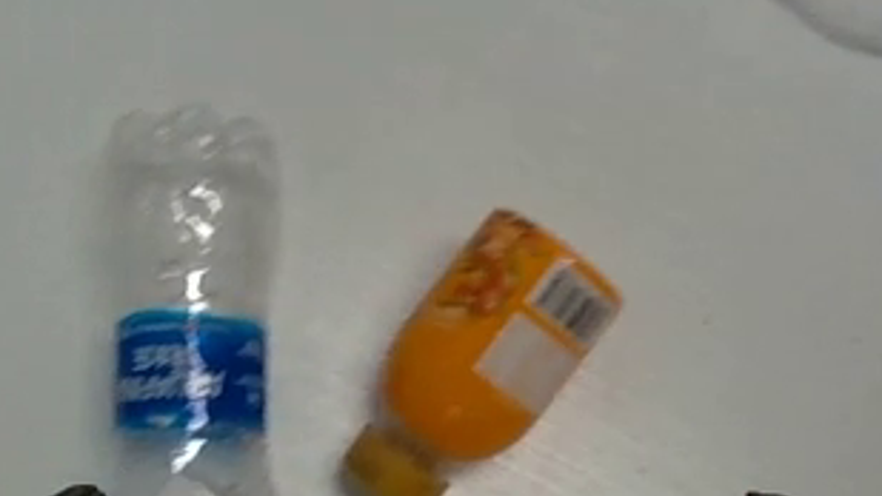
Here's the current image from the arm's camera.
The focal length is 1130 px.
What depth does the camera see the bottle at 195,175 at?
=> 41.4 cm
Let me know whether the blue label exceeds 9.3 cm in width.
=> no
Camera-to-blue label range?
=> 39.4 cm
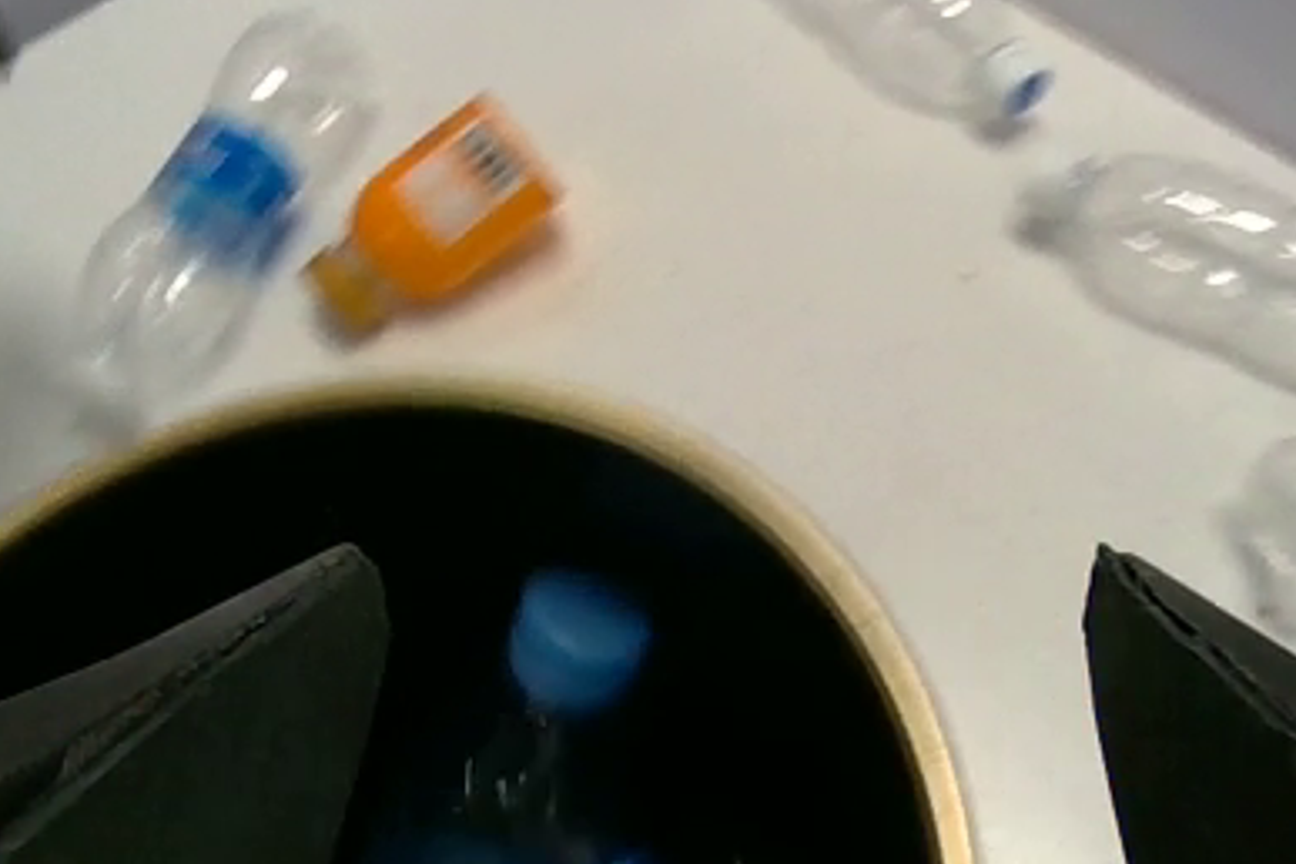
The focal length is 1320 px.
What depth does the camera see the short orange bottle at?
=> 59.0 cm
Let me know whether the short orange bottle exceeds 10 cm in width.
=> no
